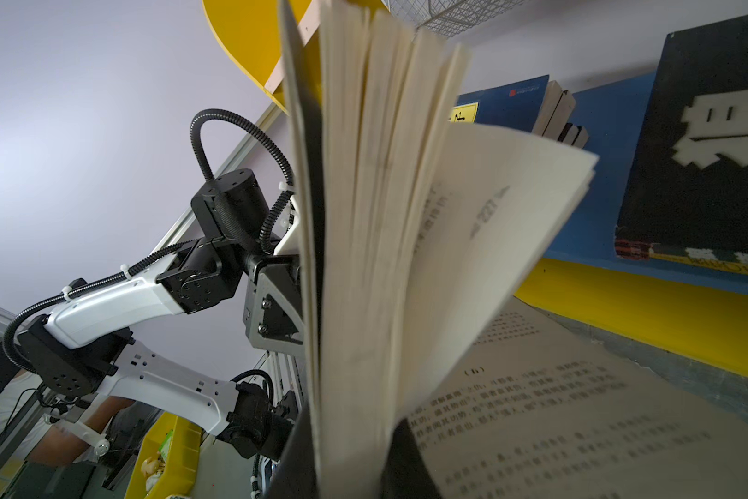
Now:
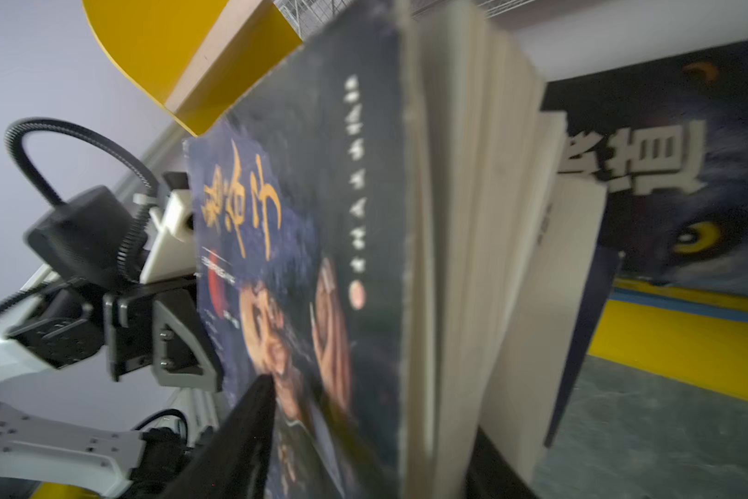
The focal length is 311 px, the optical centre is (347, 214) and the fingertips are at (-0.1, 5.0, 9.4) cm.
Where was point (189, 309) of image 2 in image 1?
[289, 287]
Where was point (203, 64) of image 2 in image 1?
[305, 35]
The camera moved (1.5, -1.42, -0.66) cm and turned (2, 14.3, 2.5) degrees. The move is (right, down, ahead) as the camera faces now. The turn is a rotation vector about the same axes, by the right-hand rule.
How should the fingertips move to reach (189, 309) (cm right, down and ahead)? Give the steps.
In image 1: (289, 287)
Lens distortion: small, but non-square pixels can throw off triangulation
Estimated depth ~ 22.6 cm
Right of the camera ~ -11.5 cm
Down from the camera ~ 6.5 cm
From the fingertips = (right, down, depth) - fingertips = (-11.5, 6.5, 22.6) - (-0.1, 5.0, 9.4) = (-11.4, 1.5, 13.2) cm
Would the fingertips close on that exact spot? no
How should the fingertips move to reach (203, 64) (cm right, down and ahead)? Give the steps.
In image 1: (305, 35)
Lens distortion: small, but non-square pixels can throw off triangulation
Estimated depth ~ 22.6 cm
Right of the camera ~ -10.5 cm
Down from the camera ~ -10.2 cm
From the fingertips = (right, down, depth) - fingertips = (-10.5, -10.2, 22.6) - (-0.1, 5.0, 9.4) = (-10.4, -15.2, 13.2) cm
Would the fingertips close on that exact spot? no
